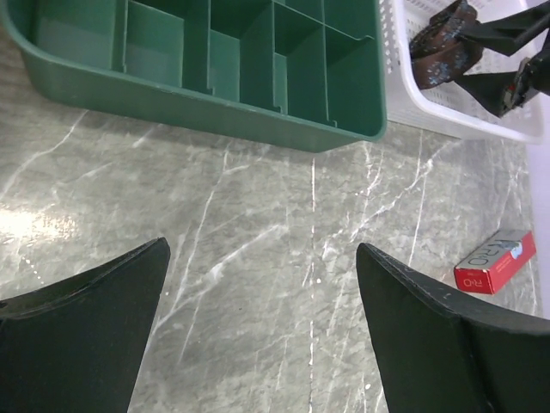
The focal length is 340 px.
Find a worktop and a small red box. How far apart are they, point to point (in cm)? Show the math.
Worktop: at (30, 228), depth ≈ 23.7 cm
Small red box: at (496, 261), depth ≈ 49.4 cm
Offset across the image ≈ 50.7 cm
Depth offset = 49.4 - 23.7 = 25.7 cm
Total distance = sqrt(offset across the image^2 + depth offset^2) = sqrt(50.7^2 + 25.7^2) = 56.8 cm
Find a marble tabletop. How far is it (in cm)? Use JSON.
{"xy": [258, 249], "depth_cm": 33.4}
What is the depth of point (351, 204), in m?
0.414
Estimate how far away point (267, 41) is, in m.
0.298
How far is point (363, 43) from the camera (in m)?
0.356
